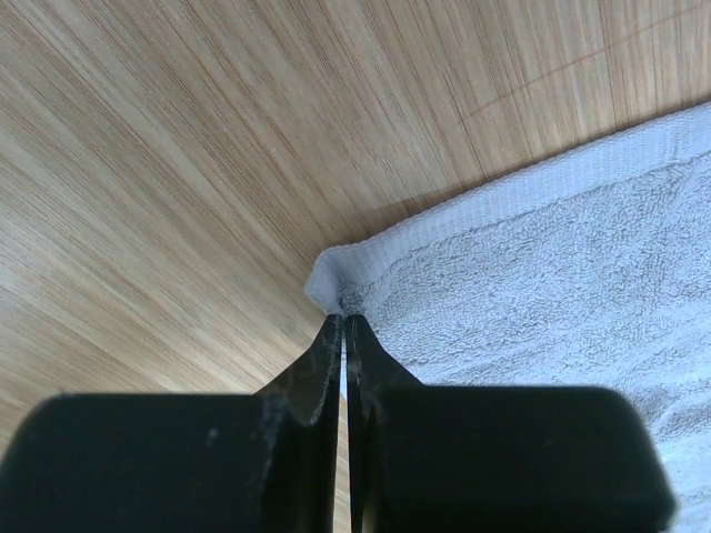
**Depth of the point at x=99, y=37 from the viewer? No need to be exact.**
9 cm.

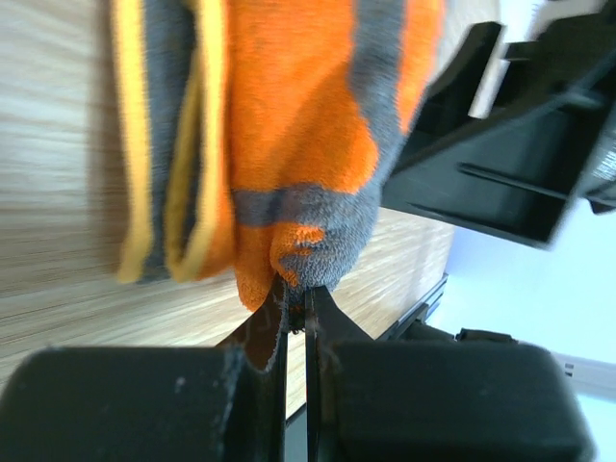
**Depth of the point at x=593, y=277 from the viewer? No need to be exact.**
69 cm.

